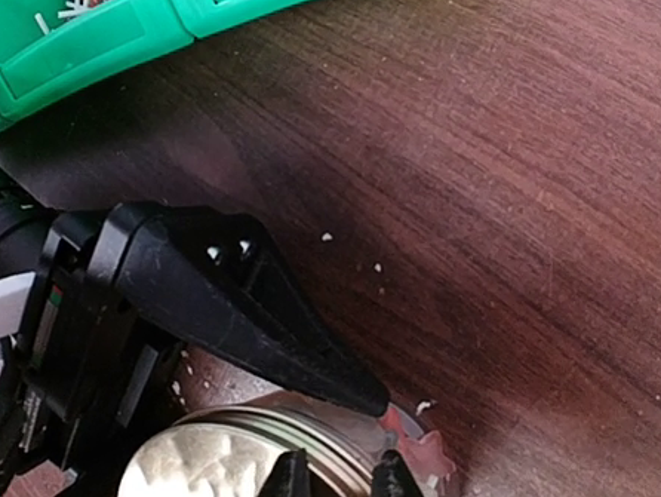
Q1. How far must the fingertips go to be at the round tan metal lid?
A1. 3.9 cm

